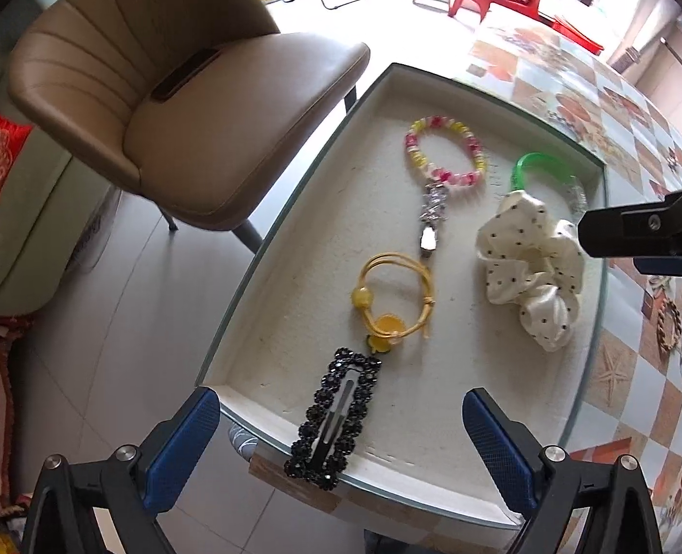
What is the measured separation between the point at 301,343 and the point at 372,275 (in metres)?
0.061

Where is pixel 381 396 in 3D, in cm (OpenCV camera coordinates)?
(2.4, 7.0, 16.6)

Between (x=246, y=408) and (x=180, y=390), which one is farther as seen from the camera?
(x=180, y=390)

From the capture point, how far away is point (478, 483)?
145 millimetres

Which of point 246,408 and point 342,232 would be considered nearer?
point 246,408

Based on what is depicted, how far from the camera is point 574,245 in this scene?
0.459 ft

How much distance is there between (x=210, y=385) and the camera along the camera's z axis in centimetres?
15.6

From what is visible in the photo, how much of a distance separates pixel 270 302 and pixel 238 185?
0.815ft

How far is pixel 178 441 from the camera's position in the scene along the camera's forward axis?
0.225ft

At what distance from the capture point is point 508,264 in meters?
0.158

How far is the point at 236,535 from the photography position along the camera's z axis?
59.2 cm

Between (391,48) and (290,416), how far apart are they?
148.8 centimetres

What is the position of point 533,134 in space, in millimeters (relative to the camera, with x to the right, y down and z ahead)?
(165, -128, 200)

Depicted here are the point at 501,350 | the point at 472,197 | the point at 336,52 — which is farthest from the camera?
the point at 336,52

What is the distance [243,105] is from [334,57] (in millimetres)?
195

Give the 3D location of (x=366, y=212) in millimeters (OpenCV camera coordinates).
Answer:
(17, -44, 201)

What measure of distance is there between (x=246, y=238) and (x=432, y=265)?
1.290ft

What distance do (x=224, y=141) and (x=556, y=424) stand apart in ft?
1.649

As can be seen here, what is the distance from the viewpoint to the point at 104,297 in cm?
82.4

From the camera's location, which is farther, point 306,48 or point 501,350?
point 306,48

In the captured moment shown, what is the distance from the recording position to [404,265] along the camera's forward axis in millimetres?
179

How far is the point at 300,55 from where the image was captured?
17.63 inches

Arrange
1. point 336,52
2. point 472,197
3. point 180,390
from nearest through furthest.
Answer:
1. point 472,197
2. point 336,52
3. point 180,390
